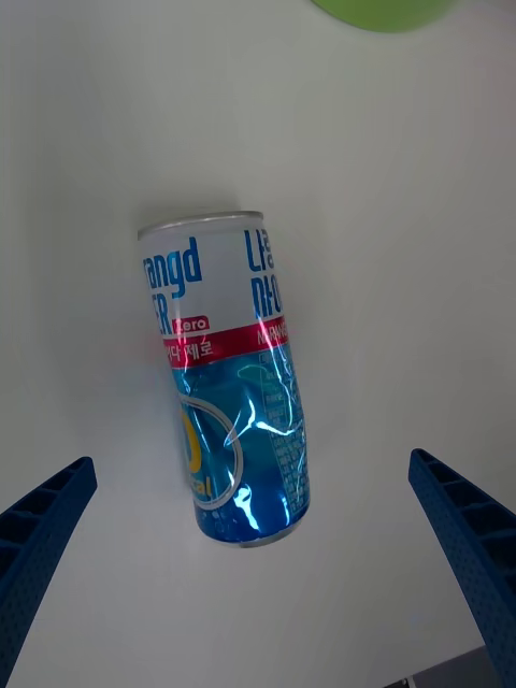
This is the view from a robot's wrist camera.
Before I do anything, I need to know how wide the can is.
A: 4.9 cm
B: 7.9 cm
C: 3.0 cm
A
Next: overall length of the can.
A: 12.9 cm
B: 8.3 cm
A
Estimate how far from the lens the can is.
A: 9.0 cm
B: 15.9 cm
B
